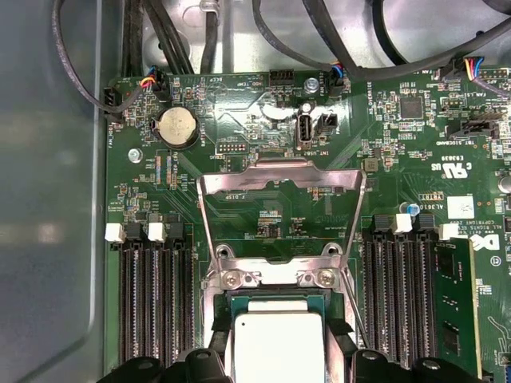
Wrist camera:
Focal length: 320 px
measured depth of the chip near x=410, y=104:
165 mm.
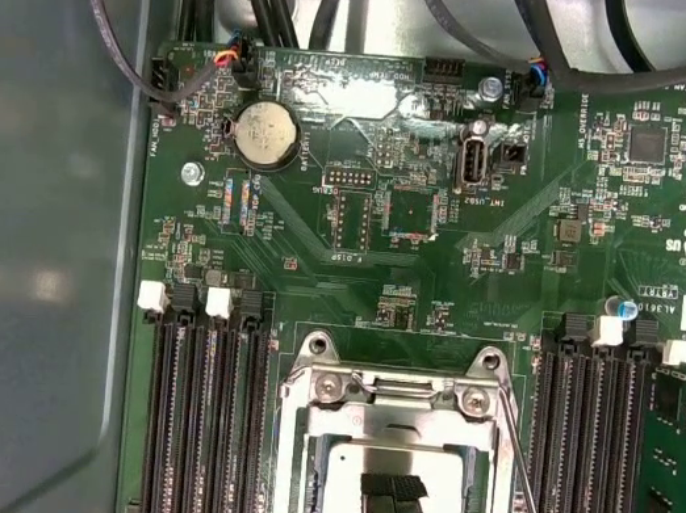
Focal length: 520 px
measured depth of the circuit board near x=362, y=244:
169 mm.
